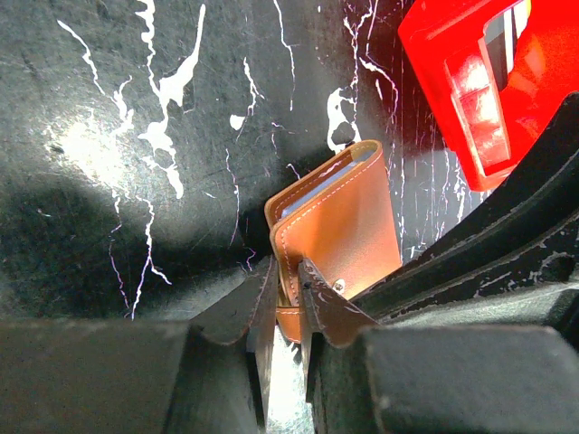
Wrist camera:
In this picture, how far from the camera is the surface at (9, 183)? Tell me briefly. Maybe 9.2 cm.
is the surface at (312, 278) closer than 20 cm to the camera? yes
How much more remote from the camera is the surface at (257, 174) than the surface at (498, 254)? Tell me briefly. Looks like 2.1 cm.
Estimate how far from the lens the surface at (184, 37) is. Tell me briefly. About 11.5 cm.
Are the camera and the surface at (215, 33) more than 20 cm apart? no
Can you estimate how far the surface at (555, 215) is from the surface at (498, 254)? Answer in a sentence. It's about 2.1 cm.
